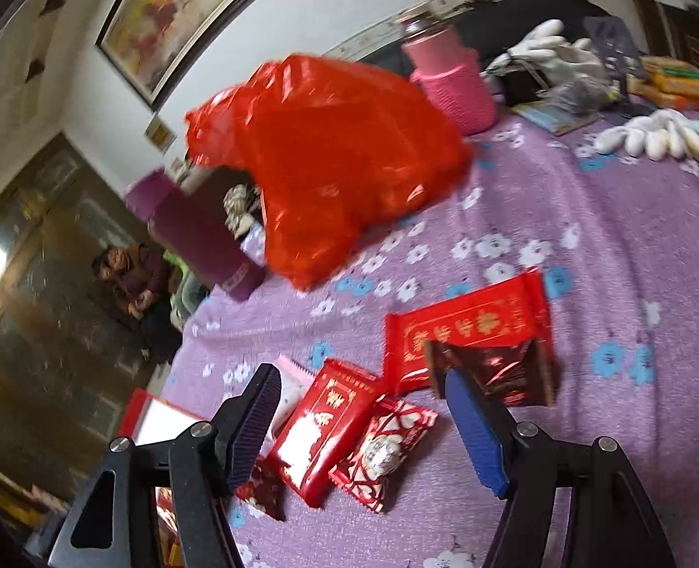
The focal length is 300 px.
What is the direct line distance between the spot at <389, 42> and the pink flask at <451, 80>? Round it.
1.3 m
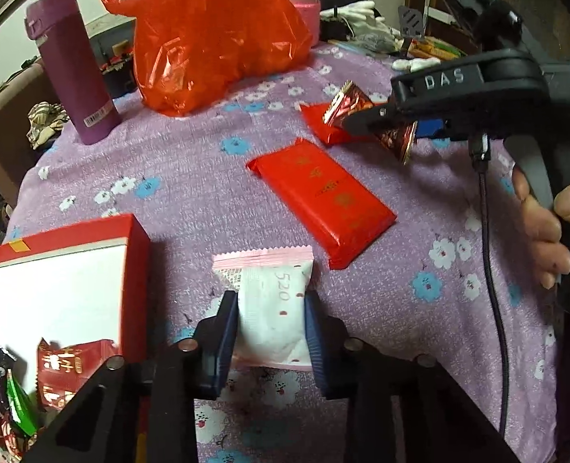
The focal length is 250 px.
What is the direct line distance between the purple flowered tablecloth at <201, 179> and the red plastic bag at <210, 36>? Round it.
0.2 m
